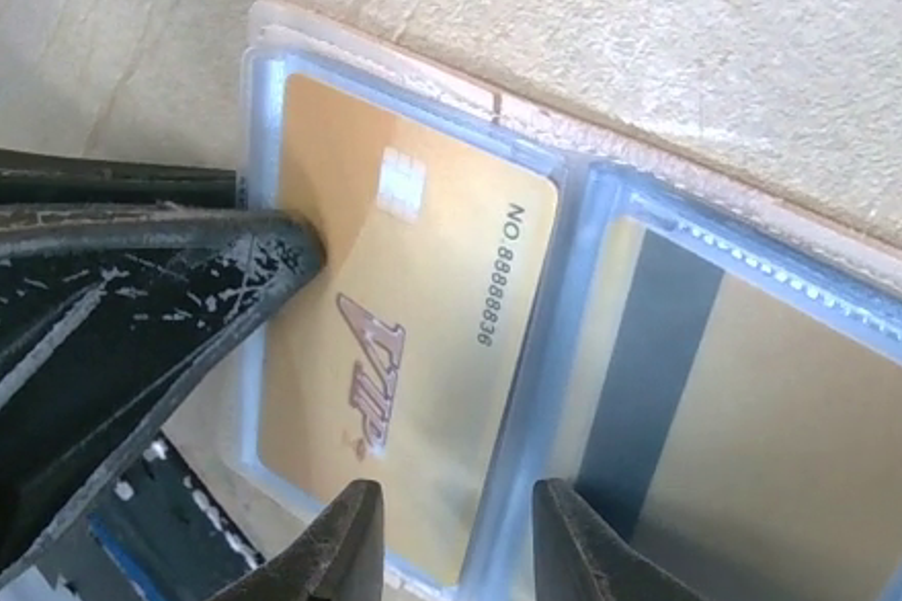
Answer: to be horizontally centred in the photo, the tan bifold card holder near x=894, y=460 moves left.
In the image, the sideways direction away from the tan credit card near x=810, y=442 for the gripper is left.
